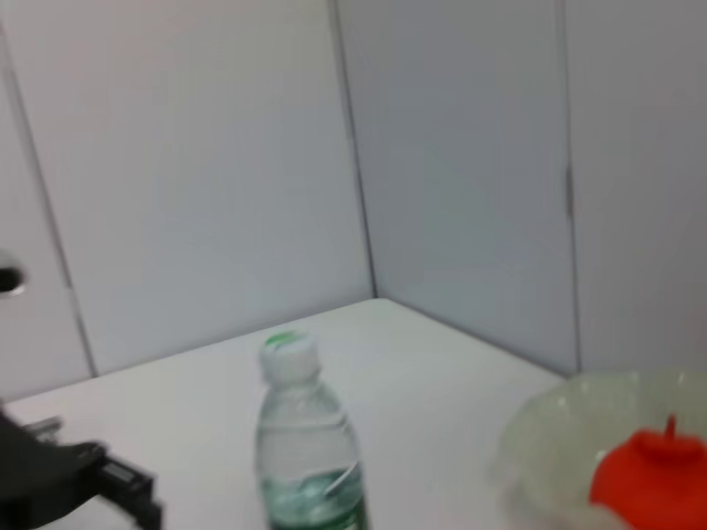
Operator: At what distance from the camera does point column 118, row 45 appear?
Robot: Approximately 764 mm.
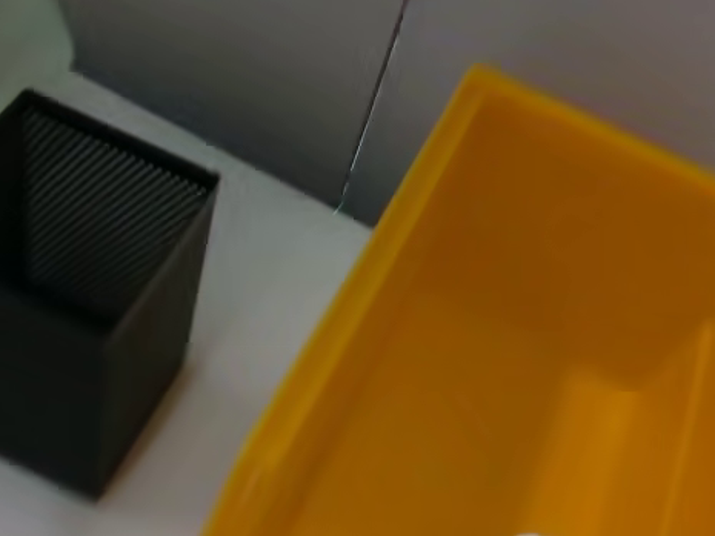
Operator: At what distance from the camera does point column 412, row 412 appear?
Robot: Approximately 387 mm.
